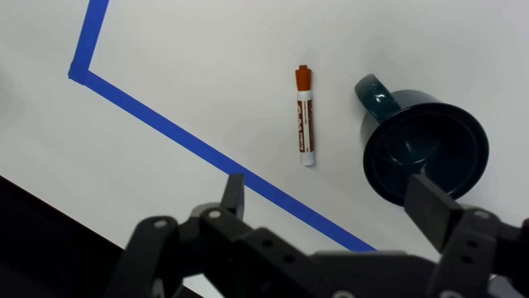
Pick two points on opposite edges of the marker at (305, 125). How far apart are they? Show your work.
Real span ~ 12.3 cm
Endpoints: (303, 65), (307, 165)
Span in pixels = sqrt((307 - 303)**2 + (165 - 65)**2) = 100 px
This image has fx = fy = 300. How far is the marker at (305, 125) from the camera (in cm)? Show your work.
Depth = focal length * real span / span in pixels = 300 * 12.3 / 100 = 36.9 cm
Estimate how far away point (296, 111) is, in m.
0.371
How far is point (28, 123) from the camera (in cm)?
46.2
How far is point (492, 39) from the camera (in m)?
0.304
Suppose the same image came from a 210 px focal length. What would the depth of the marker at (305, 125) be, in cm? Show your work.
Depth = focal length * real span / span in pixels = 210 * 12.3 / 100 = 25.8 cm
